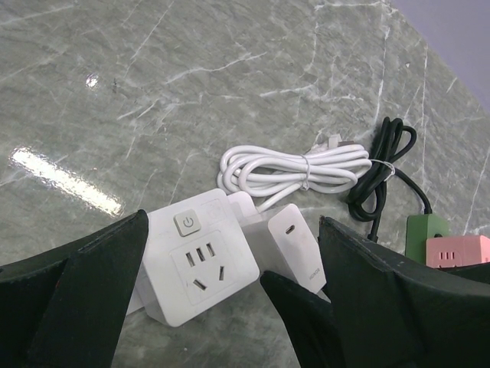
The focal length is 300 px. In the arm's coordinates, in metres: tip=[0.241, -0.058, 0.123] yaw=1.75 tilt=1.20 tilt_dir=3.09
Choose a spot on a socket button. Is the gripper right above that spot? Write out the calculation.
Socket button: at (187, 222)
Spot straight below the gripper: (212, 226)
Offset right in the image ≈ -0.015 m
Offset up in the image ≈ 0.001 m
Image right, in the arm's axes = (cos(yaw), sin(yaw)) = (cos(1.75), sin(1.75)) = (-0.178, 0.984)
Image up, in the arm's axes = (-sin(yaw), cos(yaw)) = (-0.984, -0.178)
Move = offset right × image right + offset up × image up = -0.015 × (-0.178, 0.984) + 0.001 × (-0.984, -0.178) = (0.002, -0.015) m
Target = tip + move = (0.241, -0.058) + (0.002, -0.015) = (0.243, -0.073) m
Length of the move = √(0.002² + (-0.015)²) = 0.015 m
Lined up (within 0.02 m)? 0.015 < 0.02, so yes
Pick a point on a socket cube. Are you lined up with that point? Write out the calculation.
Socket cube: at (195, 264)
Spot straight below the gripper: (212, 226)
Offset right in the image ≈ -0.009 m
Offset up in the image ≈ -0.021 m
Image right, in the arm's axes = (cos(yaw), sin(yaw)) = (cos(1.75), sin(1.75)) = (-0.178, 0.984)
Image up, in the arm's axes = (-sin(yaw), cos(yaw)) = (-0.984, -0.178)
Move = offset right × image right + offset up × image up = -0.009 × (-0.178, 0.984) + (-0.021) × (-0.984, -0.178) = (0.022, -0.005) m
Target = tip + move = (0.241, -0.058) + (0.022, -0.005) = (0.263, -0.063) m
Length of the move = √(0.022² + (-0.005)²) = 0.023 m
Lined up (within 0.02 m)? 0.023 ≥ 0.02, so no
